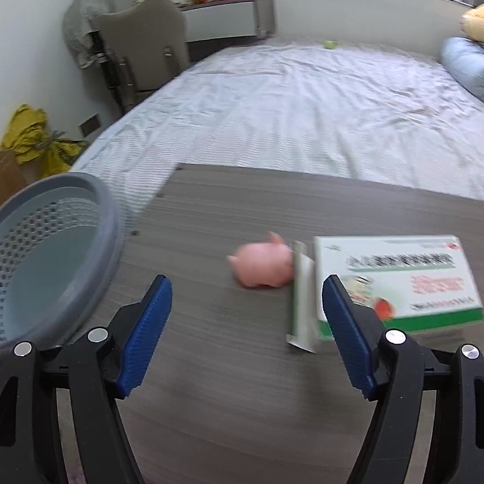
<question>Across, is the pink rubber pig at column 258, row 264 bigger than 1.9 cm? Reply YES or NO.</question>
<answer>YES.</answer>
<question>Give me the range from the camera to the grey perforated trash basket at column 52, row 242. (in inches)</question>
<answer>About 14.2 in from the camera.</answer>
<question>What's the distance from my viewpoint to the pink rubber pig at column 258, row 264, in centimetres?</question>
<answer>I'd say 19.5 cm.</answer>
